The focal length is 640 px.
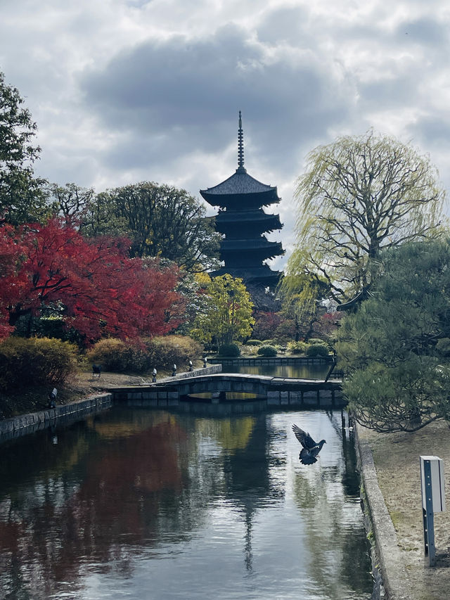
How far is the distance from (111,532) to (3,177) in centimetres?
1355

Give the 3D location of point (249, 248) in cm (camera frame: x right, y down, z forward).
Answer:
(253, -535, 6656)

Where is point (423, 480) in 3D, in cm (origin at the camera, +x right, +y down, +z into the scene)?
(200, 182, 644)

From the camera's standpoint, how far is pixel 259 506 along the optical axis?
10461 mm

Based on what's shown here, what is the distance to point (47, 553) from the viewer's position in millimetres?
8352

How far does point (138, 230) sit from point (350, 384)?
40245 mm

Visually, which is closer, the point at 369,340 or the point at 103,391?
the point at 369,340

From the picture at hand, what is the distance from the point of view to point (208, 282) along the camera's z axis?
167ft

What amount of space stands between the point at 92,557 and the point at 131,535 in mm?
937

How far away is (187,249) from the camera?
50.8 meters

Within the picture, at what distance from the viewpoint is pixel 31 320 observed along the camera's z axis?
88.8 feet

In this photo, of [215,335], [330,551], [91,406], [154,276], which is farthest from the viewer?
[215,335]

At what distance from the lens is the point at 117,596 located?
7000 mm

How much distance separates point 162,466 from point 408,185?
52.4 feet

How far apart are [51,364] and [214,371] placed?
17.8 meters

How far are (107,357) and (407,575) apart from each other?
965 inches

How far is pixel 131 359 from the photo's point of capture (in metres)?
30.0

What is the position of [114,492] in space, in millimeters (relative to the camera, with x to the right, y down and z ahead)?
(-1999, 3465, 11531)

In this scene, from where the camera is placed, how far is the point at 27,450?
1559 centimetres

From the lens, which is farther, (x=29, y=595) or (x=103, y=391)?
(x=103, y=391)

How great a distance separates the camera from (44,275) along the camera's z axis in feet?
73.7

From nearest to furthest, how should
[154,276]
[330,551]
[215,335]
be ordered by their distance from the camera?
[330,551]
[154,276]
[215,335]

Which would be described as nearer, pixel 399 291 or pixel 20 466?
pixel 399 291
